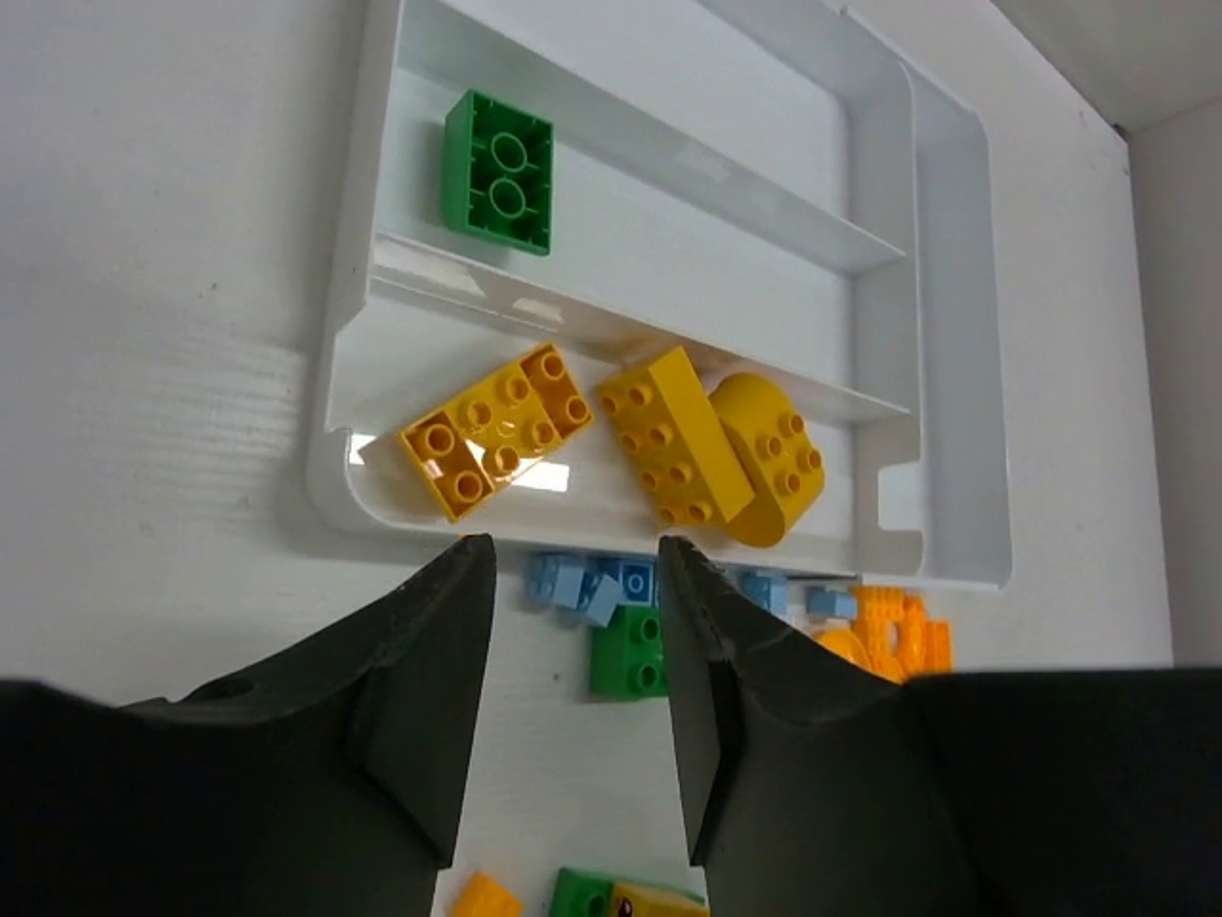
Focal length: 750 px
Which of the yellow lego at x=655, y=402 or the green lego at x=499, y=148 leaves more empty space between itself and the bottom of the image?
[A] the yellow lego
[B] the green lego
[B] the green lego
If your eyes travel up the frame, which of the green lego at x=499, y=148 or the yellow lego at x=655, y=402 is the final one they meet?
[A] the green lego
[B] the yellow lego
[A] the green lego
